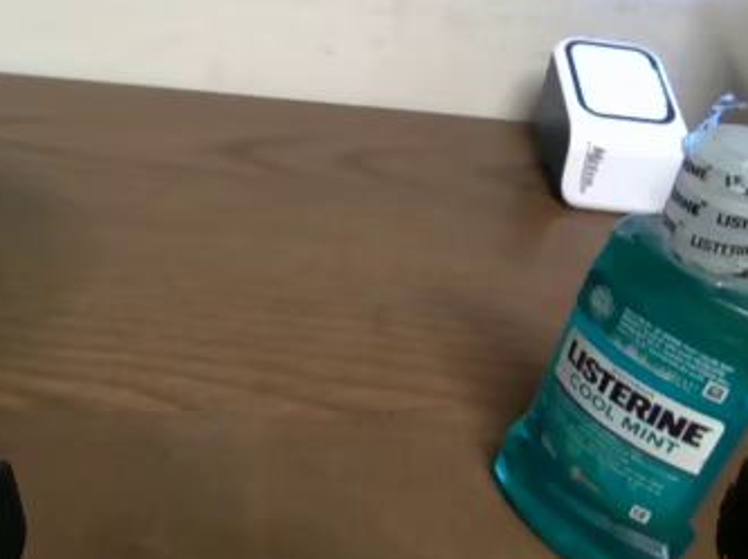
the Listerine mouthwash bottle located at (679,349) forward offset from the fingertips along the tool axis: 11.2 cm
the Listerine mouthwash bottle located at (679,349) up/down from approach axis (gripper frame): 5.3 cm down
